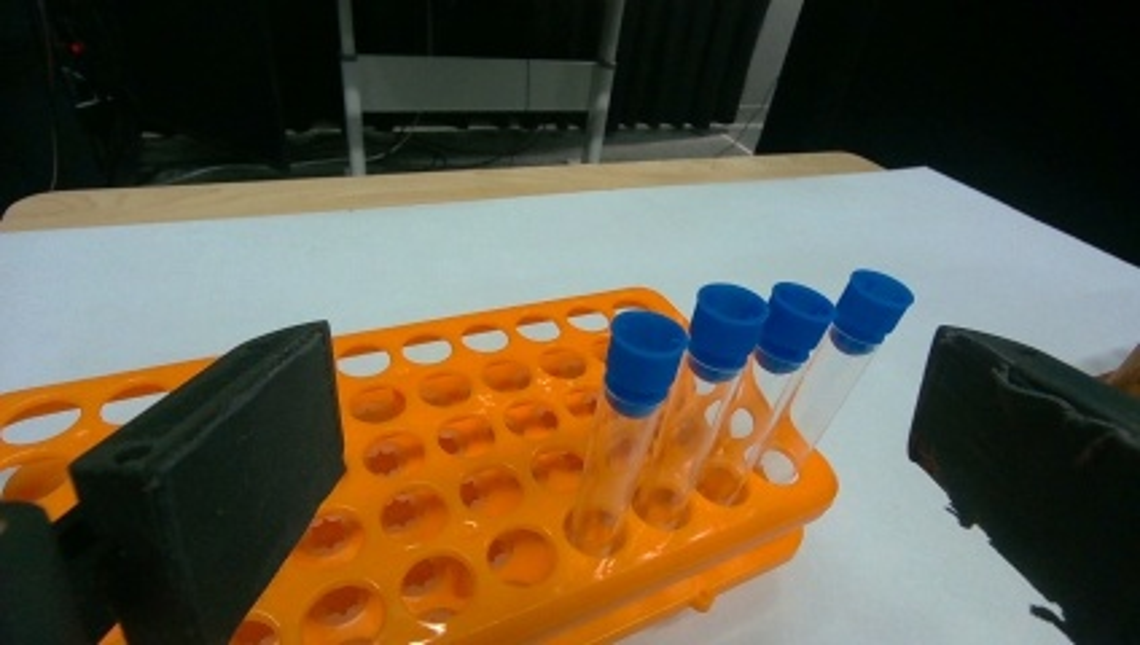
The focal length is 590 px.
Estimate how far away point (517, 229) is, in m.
0.398
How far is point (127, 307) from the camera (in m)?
0.281
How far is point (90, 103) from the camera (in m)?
1.338
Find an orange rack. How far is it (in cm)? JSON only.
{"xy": [434, 560], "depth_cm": 15.1}
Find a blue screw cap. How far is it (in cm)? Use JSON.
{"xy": [802, 315], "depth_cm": 14.0}
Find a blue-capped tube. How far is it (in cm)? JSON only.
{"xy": [729, 315], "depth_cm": 13.4}
